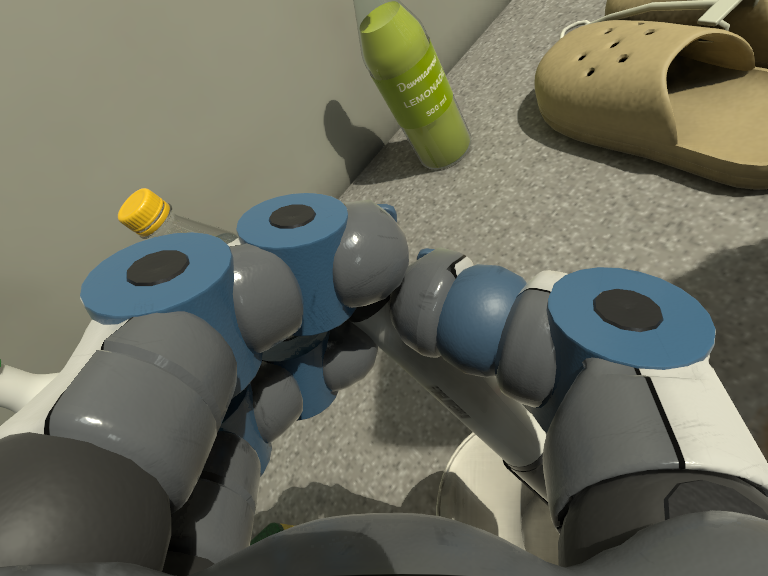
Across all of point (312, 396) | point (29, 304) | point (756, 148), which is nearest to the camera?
point (312, 396)

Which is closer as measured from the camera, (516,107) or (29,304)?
(29,304)

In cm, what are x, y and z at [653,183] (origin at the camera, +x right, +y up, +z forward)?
(22.7, 8.8, 37.7)

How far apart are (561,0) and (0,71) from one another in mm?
593

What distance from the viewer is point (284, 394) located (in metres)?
0.098

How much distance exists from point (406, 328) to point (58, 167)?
0.420m

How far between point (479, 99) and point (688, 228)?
293 millimetres

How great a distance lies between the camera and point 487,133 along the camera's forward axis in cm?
50.4

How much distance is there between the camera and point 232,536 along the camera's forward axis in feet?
0.245

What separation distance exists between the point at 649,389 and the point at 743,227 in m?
0.351

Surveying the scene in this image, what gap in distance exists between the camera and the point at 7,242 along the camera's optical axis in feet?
1.258

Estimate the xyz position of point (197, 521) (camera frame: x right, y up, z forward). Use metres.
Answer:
(-0.030, -0.037, 0.072)

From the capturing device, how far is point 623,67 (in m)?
0.363

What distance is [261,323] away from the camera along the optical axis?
0.076 m

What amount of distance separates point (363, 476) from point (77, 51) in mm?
414

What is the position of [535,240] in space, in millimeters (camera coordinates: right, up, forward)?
(137, 43, 403)

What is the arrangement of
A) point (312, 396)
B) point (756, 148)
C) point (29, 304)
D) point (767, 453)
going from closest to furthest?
point (312, 396) < point (767, 453) < point (756, 148) < point (29, 304)

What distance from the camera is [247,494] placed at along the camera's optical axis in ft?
0.272

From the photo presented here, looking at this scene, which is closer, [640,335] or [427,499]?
[640,335]

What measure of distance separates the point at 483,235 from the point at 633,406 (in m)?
0.384

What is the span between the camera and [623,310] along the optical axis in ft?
0.253

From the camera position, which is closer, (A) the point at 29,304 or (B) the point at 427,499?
(B) the point at 427,499

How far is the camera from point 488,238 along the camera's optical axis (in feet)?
1.409
